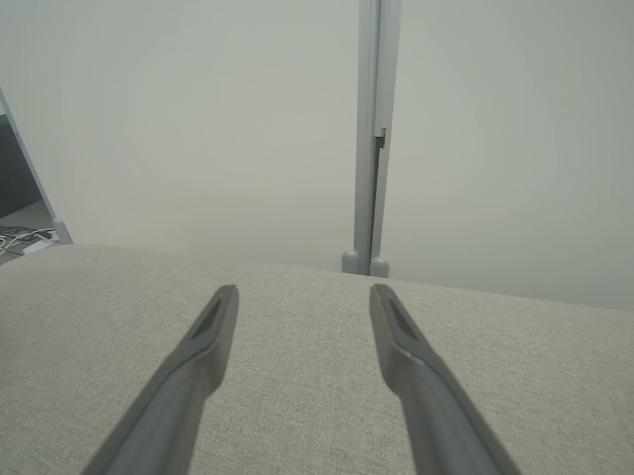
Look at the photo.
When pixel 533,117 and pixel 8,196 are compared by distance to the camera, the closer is pixel 533,117.
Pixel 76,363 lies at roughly 0.283 meters from the camera.
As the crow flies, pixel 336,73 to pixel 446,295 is 0.436 meters.
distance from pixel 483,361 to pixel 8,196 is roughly 2.487 meters
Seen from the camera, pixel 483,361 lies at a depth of 0.285 meters.
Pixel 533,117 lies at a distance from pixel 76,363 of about 0.684 meters.
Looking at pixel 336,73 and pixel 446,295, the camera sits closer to pixel 446,295.
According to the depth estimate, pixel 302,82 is 0.628 meters from the camera.
